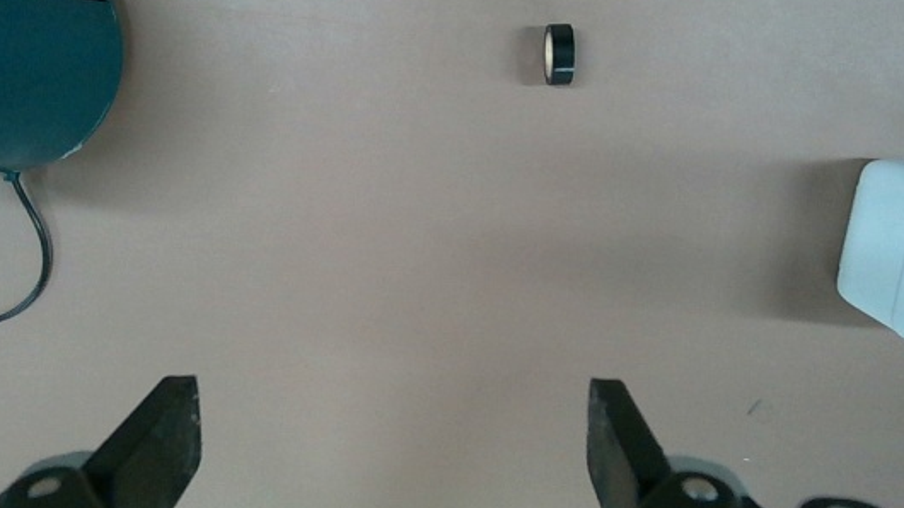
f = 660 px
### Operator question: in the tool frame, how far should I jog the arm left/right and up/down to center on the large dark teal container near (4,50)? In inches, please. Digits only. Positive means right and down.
-10.9, -4.7

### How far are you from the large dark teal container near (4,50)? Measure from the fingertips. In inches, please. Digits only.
16.2

